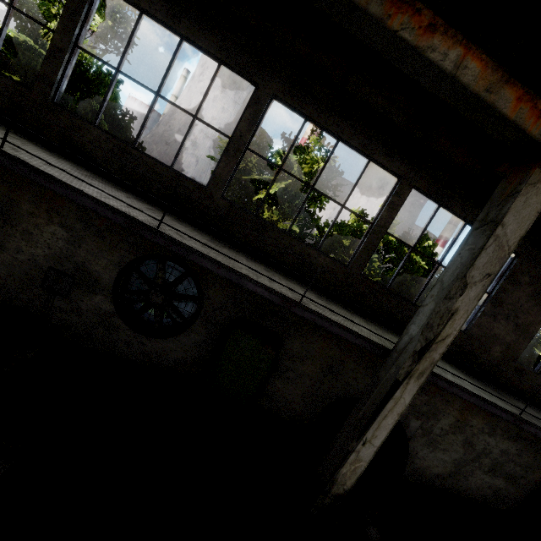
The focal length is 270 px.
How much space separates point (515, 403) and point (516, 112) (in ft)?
22.6

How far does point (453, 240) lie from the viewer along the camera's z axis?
730 centimetres

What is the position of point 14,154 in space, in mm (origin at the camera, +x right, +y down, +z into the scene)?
(-3654, -1661, 3865)

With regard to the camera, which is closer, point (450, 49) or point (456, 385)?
point (450, 49)

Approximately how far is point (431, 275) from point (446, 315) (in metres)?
3.60

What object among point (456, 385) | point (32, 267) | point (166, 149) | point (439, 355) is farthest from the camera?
point (166, 149)

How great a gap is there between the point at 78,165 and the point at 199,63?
8177 cm

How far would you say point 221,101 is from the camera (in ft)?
217

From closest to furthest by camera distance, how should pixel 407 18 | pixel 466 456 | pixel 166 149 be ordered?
pixel 407 18
pixel 466 456
pixel 166 149

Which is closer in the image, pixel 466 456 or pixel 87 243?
pixel 87 243

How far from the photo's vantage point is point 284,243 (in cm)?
685

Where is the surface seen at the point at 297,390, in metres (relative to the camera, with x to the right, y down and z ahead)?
(0.76, 3.40, 7.68)

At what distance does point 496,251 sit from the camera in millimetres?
4117

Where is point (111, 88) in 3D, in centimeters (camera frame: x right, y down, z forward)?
(-350, -400, 595)

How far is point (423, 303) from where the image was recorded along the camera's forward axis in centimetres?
466

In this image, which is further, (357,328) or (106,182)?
(106,182)

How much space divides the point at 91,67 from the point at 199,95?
6482cm

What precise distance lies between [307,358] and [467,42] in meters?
6.91

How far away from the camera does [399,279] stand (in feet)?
56.4

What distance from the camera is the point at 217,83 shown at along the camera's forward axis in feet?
216

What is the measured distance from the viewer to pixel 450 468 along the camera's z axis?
8688 mm

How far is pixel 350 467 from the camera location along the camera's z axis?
15.3ft

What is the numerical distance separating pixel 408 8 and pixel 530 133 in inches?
94.7
